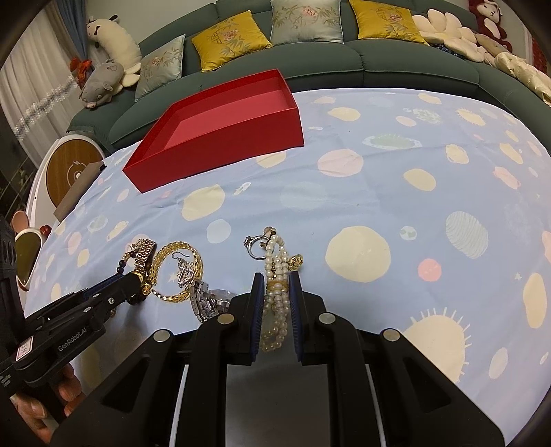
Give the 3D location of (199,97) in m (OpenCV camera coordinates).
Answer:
(-0.161, -0.267, 0.370)

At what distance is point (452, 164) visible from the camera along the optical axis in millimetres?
169

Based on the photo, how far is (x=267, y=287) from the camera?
0.397 ft

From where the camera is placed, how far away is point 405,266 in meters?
0.128

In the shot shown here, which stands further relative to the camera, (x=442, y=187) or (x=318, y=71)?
(x=318, y=71)

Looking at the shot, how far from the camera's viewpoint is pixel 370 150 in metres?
0.208

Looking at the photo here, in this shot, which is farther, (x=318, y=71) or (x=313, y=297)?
(x=318, y=71)

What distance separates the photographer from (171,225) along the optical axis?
0.685 ft

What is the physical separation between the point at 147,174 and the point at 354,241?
0.261 meters

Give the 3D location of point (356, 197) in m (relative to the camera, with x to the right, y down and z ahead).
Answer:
(0.070, -0.022, 0.174)

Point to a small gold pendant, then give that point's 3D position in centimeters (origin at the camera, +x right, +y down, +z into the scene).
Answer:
(295, 262), at (1.4, 2.7, 14.7)

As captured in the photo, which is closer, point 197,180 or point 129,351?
point 129,351

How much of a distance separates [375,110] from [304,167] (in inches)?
6.61

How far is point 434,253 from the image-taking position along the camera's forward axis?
12.6cm

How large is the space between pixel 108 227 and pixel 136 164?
0.367 ft

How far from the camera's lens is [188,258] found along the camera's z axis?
7.00 inches

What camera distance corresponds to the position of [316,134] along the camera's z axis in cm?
24.5

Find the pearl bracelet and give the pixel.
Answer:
(277, 299)

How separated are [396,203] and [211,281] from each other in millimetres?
167
